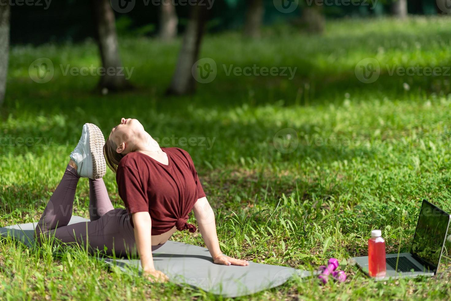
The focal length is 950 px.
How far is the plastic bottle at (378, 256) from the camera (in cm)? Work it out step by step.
Opposite edges: (375, 229), (377, 277)
Real span ≈ 32.1 cm
Span in the image = √((377 − 375)² + (277 − 229)²) = 48 px
Distance = focal length × real span ÷ span in the image = 950 × 32.1 ÷ 48 = 635.3 cm
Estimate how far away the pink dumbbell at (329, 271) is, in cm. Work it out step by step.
Opposite edges: (335, 258), (320, 280)
Real span ≈ 18.1 cm
Span in the image = √((335 − 320)² + (280 − 258)²) = 27 px
Distance = focal length × real span ÷ span in the image = 950 × 18.1 ÷ 27 = 636.9 cm
